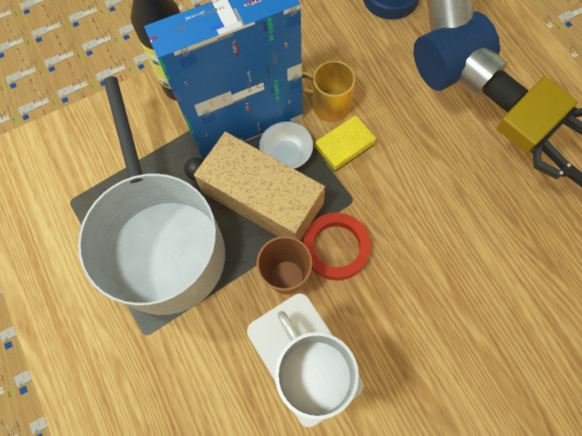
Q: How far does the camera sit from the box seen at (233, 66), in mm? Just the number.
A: 723
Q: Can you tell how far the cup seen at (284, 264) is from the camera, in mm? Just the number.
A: 850
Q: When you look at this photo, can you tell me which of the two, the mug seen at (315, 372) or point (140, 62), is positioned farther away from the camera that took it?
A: point (140, 62)
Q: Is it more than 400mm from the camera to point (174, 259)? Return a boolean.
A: True
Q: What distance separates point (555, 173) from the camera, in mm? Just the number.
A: 714
